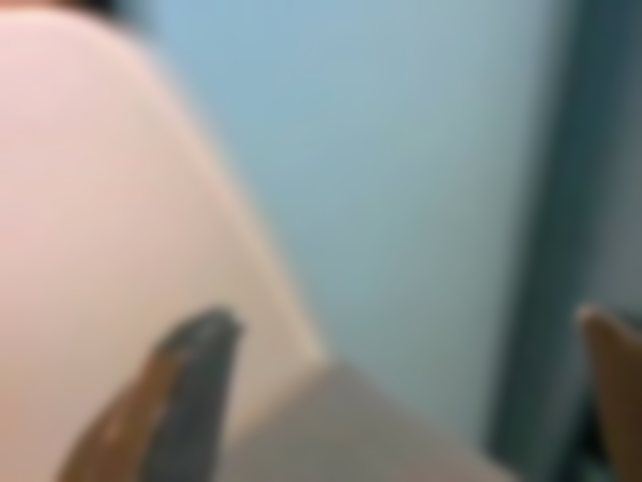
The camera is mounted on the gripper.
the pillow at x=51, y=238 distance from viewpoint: 11.2 inches.
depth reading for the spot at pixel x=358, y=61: 14.9 inches.
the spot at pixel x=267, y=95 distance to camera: 14.0 inches.
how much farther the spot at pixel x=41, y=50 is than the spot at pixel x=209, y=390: 7.1 inches.
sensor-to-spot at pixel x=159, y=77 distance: 11.7 inches.
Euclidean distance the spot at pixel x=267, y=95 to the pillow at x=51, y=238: 5.8 inches.
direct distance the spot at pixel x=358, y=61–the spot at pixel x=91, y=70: 6.6 inches.
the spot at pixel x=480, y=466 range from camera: 13.5 inches.
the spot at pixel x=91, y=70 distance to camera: 11.1 inches.
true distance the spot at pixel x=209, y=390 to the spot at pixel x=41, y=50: 9.3 inches.
